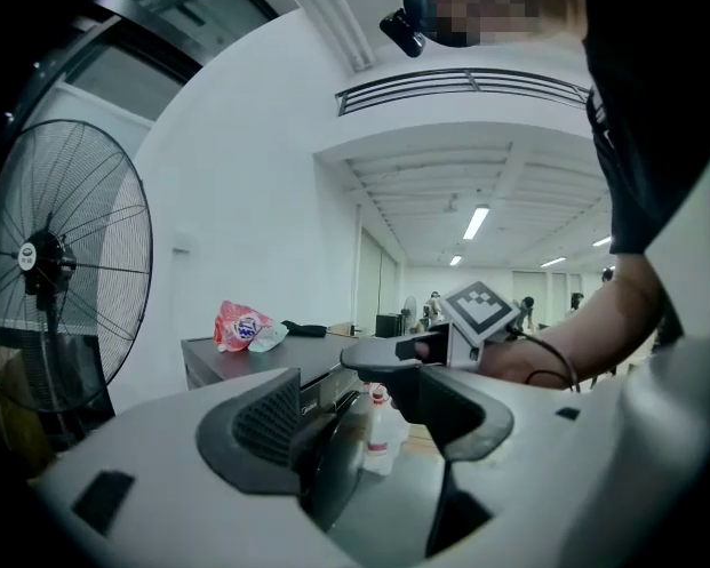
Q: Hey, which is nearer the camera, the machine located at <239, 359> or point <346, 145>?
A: The machine located at <239, 359> is closest.
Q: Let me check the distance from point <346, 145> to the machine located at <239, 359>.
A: approx 181.6 centimetres
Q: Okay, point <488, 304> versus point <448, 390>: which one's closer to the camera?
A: Should be point <448, 390>.
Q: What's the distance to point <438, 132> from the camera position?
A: 106.4 centimetres or so.
